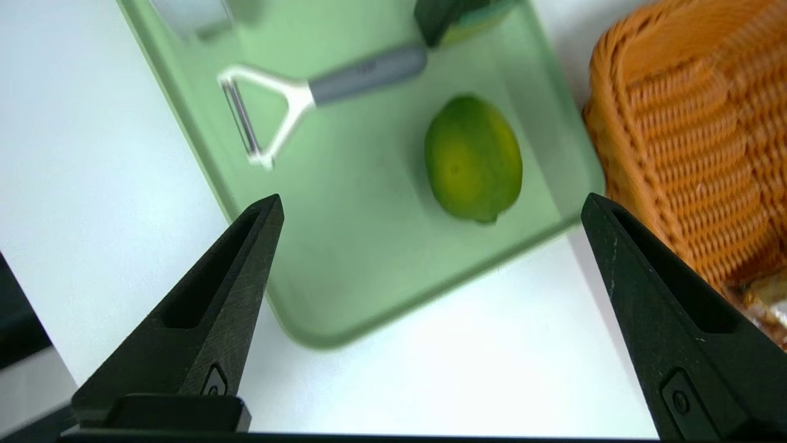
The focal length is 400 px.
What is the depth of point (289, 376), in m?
0.287
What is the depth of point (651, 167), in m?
0.239
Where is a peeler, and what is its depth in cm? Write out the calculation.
Location: (391, 66)
Endpoints: (237, 123), (425, 49)
Size in the image = sqrt((425 - 237)^2 + (123 - 49)^2) = 202 px
Physical size ≈ 14.3 cm
Depth = focal length * physical size / size in the image = 400 * 14.3 / 202 = 28.3 cm
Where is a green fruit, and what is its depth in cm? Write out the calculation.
Location: (474, 157)
Endpoints: (473, 96), (473, 219)
Size in the image = 219 - 96 = 123 px
Physical size ≈ 8.0 cm
Depth = focal length * physical size / size in the image = 400 * 8.0 / 123 = 26.0 cm
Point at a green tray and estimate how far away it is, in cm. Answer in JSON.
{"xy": [375, 251], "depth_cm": 29.8}
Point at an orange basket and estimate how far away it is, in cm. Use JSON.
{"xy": [687, 106], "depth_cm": 32.7}
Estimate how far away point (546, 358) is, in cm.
32.4
